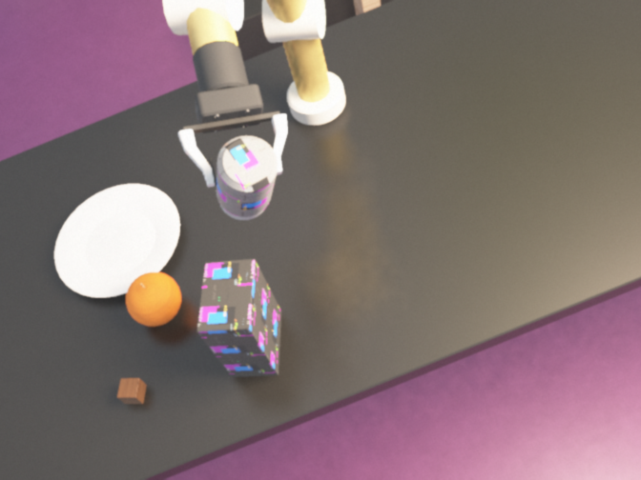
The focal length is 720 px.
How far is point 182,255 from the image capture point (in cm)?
107.1

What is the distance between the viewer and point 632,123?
1.053 m

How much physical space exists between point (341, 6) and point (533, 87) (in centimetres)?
116.9

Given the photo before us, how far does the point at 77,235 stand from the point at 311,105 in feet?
1.386

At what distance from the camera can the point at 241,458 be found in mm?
1682

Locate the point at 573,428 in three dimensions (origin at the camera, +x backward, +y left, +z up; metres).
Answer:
(-1.593, -0.550, -0.410)

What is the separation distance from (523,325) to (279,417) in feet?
1.086

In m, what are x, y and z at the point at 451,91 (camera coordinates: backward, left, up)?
(-1.144, -0.206, 0.234)

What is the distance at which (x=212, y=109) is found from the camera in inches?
30.81

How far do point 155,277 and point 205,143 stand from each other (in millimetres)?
295

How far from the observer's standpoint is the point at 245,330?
0.822 m

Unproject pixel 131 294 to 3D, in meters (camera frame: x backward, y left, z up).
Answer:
(-0.972, 0.259, -0.075)

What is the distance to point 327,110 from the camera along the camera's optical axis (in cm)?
113.3

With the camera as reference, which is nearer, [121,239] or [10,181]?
[121,239]

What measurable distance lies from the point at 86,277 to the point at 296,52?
45.9 cm

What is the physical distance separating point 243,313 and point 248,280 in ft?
0.144

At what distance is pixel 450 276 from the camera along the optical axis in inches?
38.41

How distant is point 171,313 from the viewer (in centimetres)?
98.2

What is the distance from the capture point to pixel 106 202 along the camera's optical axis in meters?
1.137

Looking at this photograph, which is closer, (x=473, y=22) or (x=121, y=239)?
(x=121, y=239)
